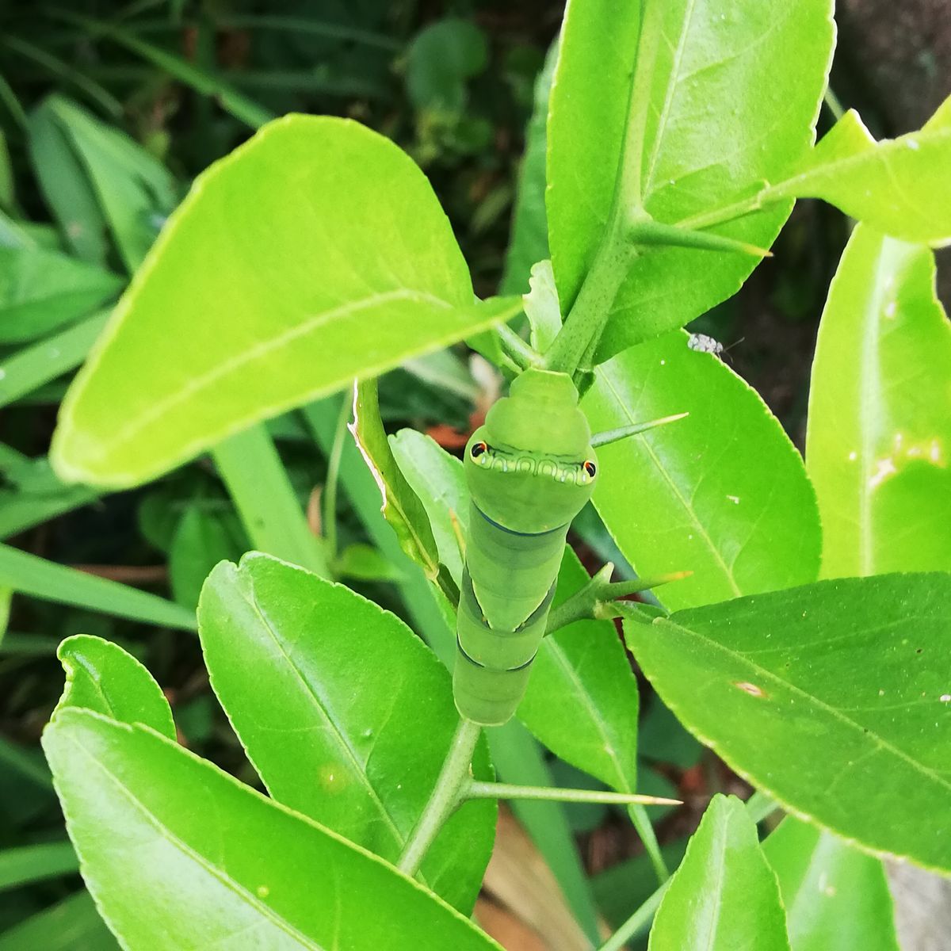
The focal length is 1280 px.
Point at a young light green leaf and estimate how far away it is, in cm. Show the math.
Pixel: (268, 298)
Edges: (51, 453), (428, 184)
Size in the image = √((428 - 51)² + (453 - 184)²) = 463 px
True size ≈ 4.2 cm
Distance from the camera = focal length × true size / size in the image = 1280 × 4.2 / 463 = 11.6 cm
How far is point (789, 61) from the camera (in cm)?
15.5
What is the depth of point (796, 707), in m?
0.156
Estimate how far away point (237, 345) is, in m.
0.113
